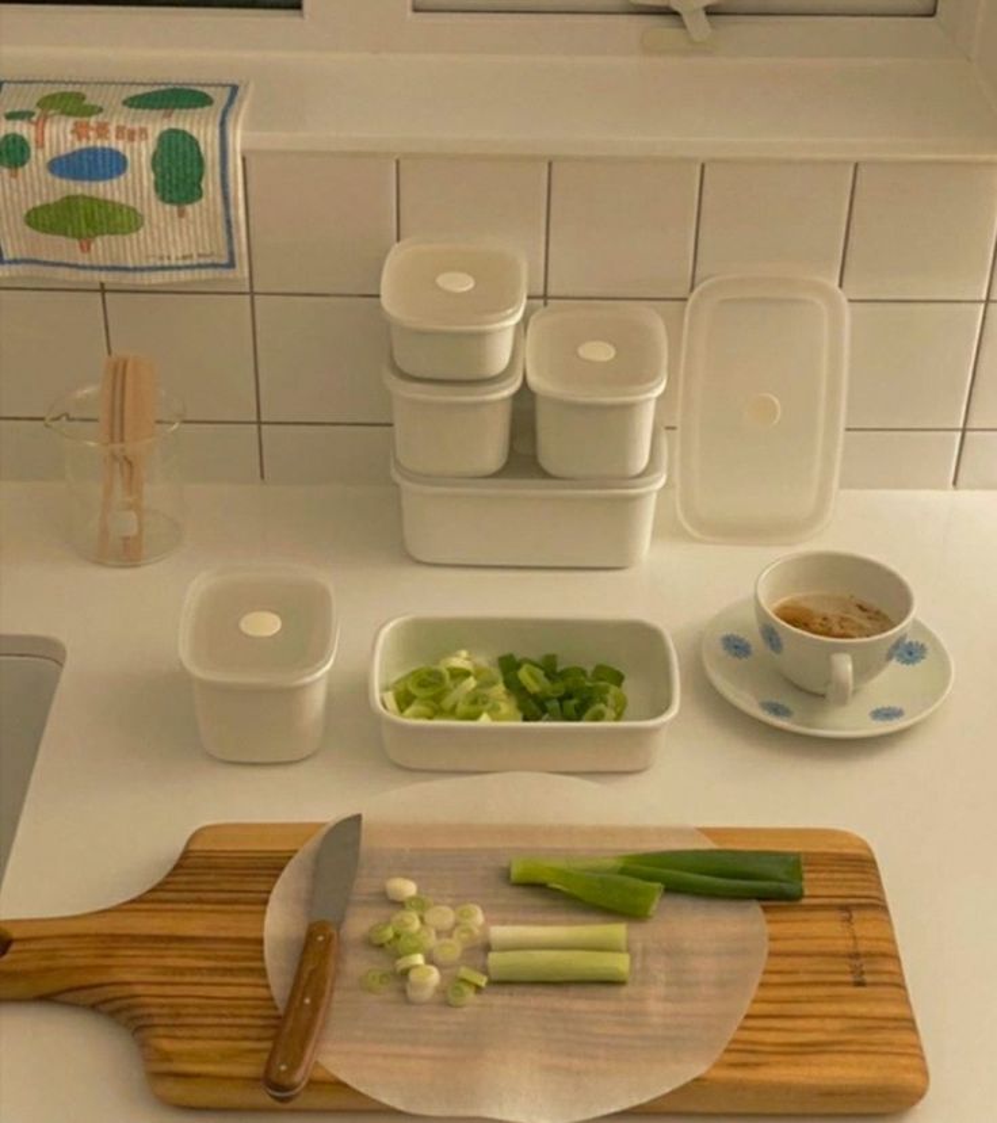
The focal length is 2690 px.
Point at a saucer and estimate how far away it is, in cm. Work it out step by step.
Pixel: (813, 711)
Edge pixels: (705, 665), (946, 695)
Size in pixels = sqrt((946 - 705)**2 + (695 - 665)**2) = 243 px
Real size ~ 14.9 cm
Depth = focal length * real size / size in pixels = 2690 * 14.9 / 243 = 164.9 cm
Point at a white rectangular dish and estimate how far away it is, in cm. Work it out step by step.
Pixel: (531, 736)
Edge pixels: (369, 690), (677, 698)
Size in pixels = sqrt((677 - 369)**2 + (698 - 690)**2) = 308 px
Real size ~ 18.7 cm
Depth = focal length * real size / size in pixels = 2690 * 18.7 / 308 = 163.3 cm
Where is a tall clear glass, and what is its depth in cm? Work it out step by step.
Pixel: (121, 481)
Edge pixels: (92, 386), (144, 564)
Size in pixels = sqrt((144 - 92)**2 + (564 - 386)**2) = 185 px
Real size ~ 12.2 cm
Depth = focal length * real size / size in pixels = 2690 * 12.2 / 185 = 177.4 cm
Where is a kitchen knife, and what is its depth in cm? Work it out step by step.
Pixel: (314, 962)
Edge pixels: (282, 1100), (350, 816)
Size in pixels = sqrt((350 - 282)**2 + (1100 - 816)**2) = 292 px
Real size ~ 15.7 cm
Depth = focal length * real size / size in pixels = 2690 * 15.7 / 292 = 144.6 cm
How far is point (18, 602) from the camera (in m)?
1.724
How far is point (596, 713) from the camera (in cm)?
158.7
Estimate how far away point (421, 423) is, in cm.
170.4
